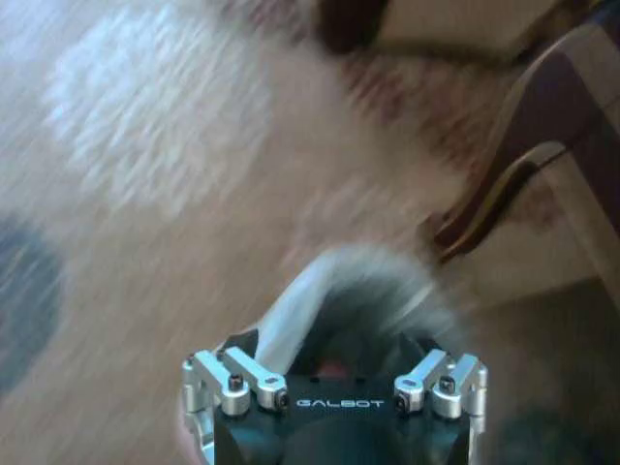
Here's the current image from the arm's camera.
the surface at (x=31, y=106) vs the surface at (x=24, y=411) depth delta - 17.5cm
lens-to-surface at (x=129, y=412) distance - 53.0cm
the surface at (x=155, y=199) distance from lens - 66.7cm
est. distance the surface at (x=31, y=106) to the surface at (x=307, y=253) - 64.6cm
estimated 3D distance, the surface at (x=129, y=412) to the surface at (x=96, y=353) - 10.0cm
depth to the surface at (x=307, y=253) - 67.9cm
